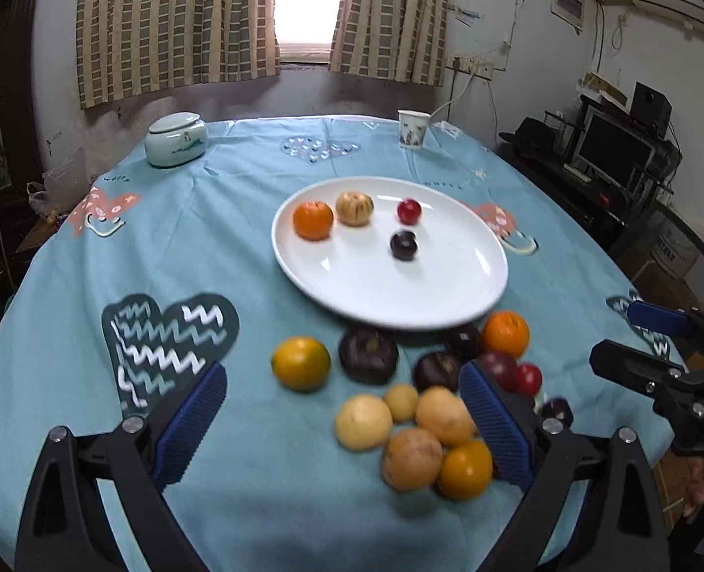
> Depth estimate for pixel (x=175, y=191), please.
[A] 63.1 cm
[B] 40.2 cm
[B]
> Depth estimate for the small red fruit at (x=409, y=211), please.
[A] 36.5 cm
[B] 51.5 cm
[A]
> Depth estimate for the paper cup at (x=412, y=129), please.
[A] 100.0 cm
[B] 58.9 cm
[B]
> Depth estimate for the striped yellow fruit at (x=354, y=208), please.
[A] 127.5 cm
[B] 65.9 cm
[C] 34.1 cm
[C]
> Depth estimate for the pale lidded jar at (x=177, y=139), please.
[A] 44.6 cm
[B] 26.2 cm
[A]
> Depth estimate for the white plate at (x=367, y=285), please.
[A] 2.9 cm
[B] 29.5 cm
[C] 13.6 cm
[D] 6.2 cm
[B]
